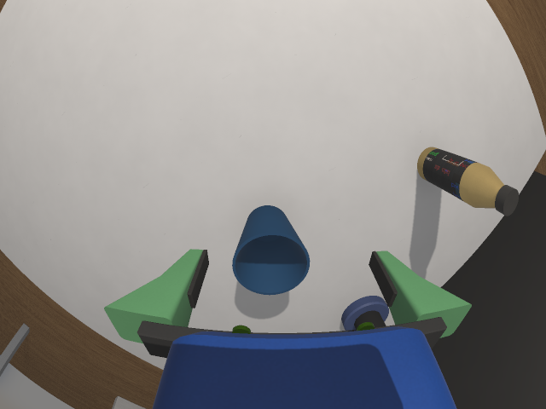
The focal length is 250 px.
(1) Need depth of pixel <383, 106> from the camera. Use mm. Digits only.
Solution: 287
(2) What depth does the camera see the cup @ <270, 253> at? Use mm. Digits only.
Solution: 323
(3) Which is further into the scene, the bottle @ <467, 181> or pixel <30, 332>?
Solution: pixel <30, 332>
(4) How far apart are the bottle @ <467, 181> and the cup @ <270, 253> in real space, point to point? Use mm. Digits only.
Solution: 257
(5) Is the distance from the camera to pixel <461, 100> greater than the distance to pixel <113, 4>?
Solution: yes
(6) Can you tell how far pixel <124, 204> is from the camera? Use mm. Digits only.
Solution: 315
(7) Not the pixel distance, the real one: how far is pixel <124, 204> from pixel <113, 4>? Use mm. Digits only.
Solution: 282
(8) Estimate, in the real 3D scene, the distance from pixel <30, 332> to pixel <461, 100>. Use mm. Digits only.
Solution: 2994
